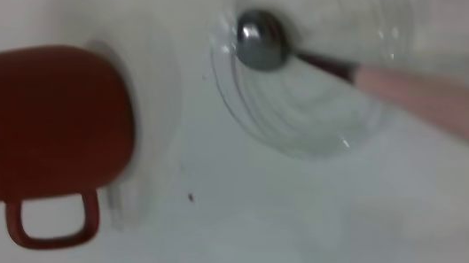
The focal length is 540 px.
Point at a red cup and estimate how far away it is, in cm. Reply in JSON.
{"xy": [45, 130], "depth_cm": 29.2}
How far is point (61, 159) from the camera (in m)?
0.302
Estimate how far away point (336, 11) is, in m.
0.212
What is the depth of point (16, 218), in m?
0.324
